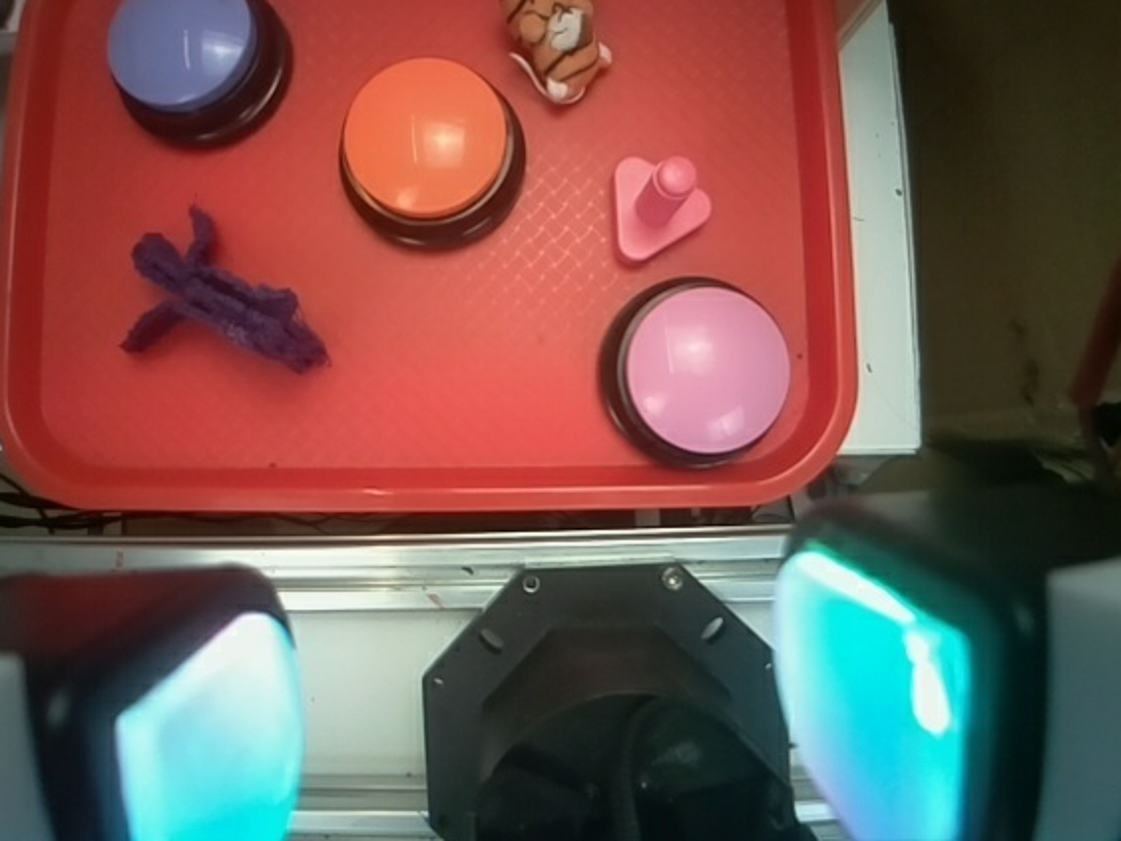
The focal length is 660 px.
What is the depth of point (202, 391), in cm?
30.2
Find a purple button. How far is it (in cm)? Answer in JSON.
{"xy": [184, 42], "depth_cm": 28.0}
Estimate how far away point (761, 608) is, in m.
0.286
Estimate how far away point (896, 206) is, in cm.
31.3
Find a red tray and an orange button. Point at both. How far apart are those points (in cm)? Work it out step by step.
Red tray: pixel (431, 433), depth ≈ 30.3 cm
Orange button: pixel (427, 144), depth ≈ 27.8 cm
Gap across the image ≈ 12.5 cm
Depth gap = 30.3 − 27.8 = 2.5 cm
Distance = √(gap across the image² + depth gap²) = √(12.5² + 2.5²) = 12.7 cm
